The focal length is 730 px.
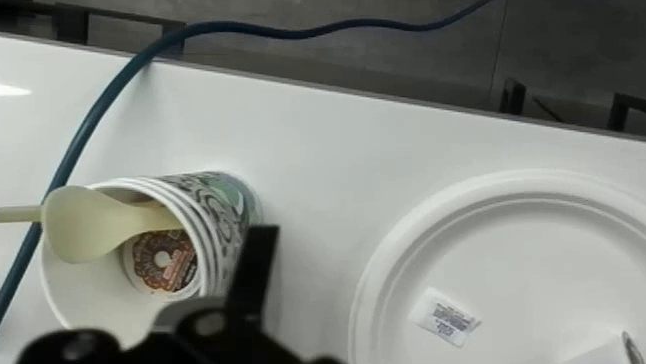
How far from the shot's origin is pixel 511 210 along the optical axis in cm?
44.7

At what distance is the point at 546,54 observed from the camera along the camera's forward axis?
1324 millimetres

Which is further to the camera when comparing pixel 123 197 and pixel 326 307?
pixel 326 307

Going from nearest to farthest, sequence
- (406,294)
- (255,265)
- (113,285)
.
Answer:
(255,265) → (113,285) → (406,294)

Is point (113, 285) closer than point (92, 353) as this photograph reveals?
No

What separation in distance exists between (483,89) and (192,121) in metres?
0.961

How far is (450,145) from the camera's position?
0.453 meters

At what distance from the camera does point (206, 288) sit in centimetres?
36.1

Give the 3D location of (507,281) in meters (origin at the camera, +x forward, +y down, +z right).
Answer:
(0.458, 0.062, 0.115)

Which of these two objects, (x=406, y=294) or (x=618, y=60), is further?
(x=618, y=60)

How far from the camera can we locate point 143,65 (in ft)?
1.606

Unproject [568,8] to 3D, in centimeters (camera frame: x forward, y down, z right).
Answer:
(130.1, -31.1, 44.0)

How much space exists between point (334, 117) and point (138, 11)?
1.113 m

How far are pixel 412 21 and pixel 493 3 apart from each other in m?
0.150

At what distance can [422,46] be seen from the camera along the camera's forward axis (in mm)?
1366

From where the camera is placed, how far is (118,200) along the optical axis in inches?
14.89

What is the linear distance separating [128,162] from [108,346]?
0.407m

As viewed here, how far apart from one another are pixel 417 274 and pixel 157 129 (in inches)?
7.77

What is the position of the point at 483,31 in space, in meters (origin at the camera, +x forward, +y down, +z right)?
(1.338, -0.277, 0.295)

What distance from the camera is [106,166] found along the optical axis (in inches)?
19.94

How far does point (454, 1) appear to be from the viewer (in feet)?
4.389

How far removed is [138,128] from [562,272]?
0.291 m

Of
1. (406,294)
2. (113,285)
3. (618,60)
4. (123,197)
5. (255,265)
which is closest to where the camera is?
(255,265)
